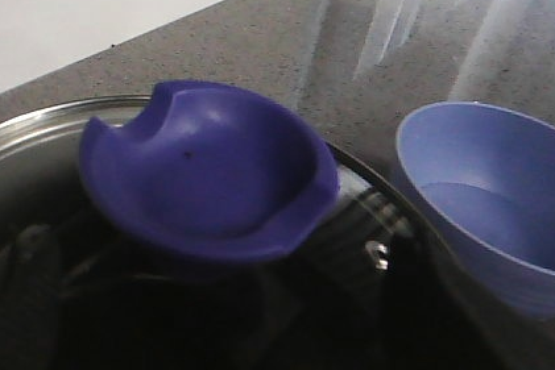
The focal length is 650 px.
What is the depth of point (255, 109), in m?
0.174
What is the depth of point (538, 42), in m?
0.702
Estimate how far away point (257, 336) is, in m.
0.169
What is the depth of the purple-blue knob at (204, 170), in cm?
14.9
